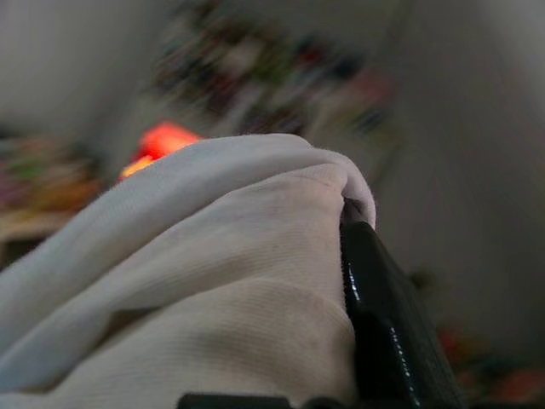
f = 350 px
Depth to the surface at 163,175, please. No need to be exact.
Answer:
~0.08 m
Based on this photo, what's the distance between the surface at 324,189 and the surface at 90,390? No need to be exact.
Answer:
~0.06 m
More than 0.04 m between the camera and the surface at 128,397? (yes/no)
Answer:
Yes
Work out how far the surface at 219,251 is from the camera's viewpoint. No need to be exact.
Answer:
~0.06 m
